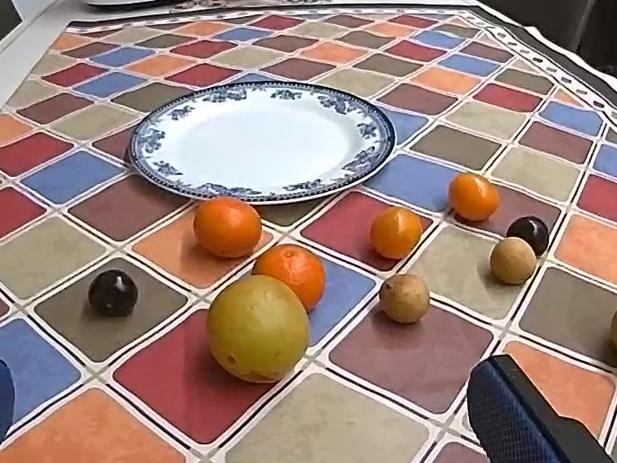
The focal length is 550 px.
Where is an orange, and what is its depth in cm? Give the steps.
Location: (293, 266)
Edge pixels: (265, 251), (324, 290)
Apparent size = √((324 − 265)² + (290 − 251)²) = 71 px
Physical size ≈ 3.7 cm
Depth = focal length × physical size ÷ apparent size = 550 × 3.7 ÷ 71 = 28.7 cm
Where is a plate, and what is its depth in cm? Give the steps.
Location: (248, 141)
Edge pixels: (129, 142), (395, 142)
Apparent size = 395 − 129 = 266 px
Physical size ≈ 21.8 cm
Depth = focal length × physical size ÷ apparent size = 550 × 21.8 ÷ 266 = 45.1 cm
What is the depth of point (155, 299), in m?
0.311
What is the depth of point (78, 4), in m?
1.028
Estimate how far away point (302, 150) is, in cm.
44.6
